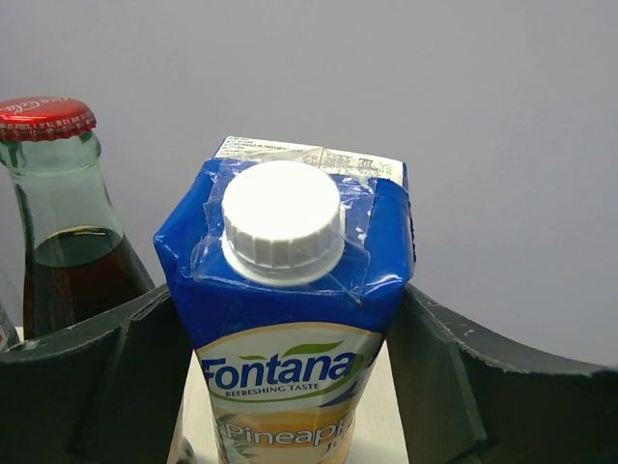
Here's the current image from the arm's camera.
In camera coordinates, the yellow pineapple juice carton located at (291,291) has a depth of 9.7 centimetres.
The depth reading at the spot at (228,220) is 9.4 centimetres.
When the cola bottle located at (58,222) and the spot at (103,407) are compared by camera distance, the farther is the cola bottle located at (58,222).
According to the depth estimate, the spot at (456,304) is 48.0 centimetres from the camera.
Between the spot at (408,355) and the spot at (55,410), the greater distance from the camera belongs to the spot at (408,355).
